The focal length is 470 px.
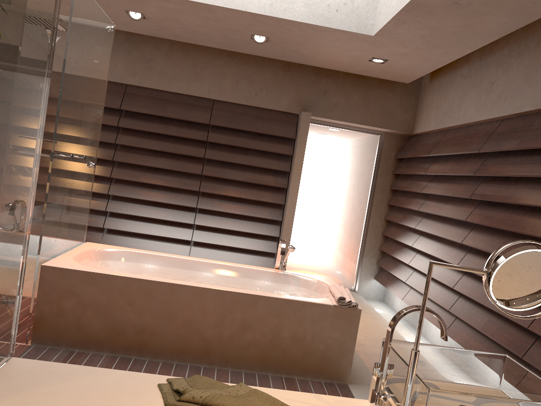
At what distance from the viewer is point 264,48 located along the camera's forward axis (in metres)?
4.70

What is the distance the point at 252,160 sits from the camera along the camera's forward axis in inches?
209

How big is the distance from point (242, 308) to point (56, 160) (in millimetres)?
1457

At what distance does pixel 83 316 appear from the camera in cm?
286

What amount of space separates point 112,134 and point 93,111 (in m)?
1.84

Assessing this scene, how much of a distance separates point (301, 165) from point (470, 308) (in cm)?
230

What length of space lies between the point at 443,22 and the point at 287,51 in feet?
5.77

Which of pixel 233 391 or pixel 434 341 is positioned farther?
pixel 434 341

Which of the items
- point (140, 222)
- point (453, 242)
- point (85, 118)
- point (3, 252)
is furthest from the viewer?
point (140, 222)

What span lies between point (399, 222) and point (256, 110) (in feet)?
6.75

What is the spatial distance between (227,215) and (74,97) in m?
2.65

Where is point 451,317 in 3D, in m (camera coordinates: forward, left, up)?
(3.94, -1.52, -0.96)

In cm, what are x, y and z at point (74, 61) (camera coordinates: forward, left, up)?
(289, 121, 88)

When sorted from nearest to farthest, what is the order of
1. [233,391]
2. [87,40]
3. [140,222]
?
1. [233,391]
2. [87,40]
3. [140,222]

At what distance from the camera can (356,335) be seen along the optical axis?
9.88 feet

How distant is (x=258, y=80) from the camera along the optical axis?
5298 mm

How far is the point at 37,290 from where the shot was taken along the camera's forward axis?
2.86 metres

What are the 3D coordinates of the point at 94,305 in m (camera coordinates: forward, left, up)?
(2.87, 1.08, -0.63)

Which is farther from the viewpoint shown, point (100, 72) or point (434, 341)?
point (434, 341)

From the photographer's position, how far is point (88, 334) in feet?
9.43

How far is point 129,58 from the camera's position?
5.17 meters

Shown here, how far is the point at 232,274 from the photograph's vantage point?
12.2 ft
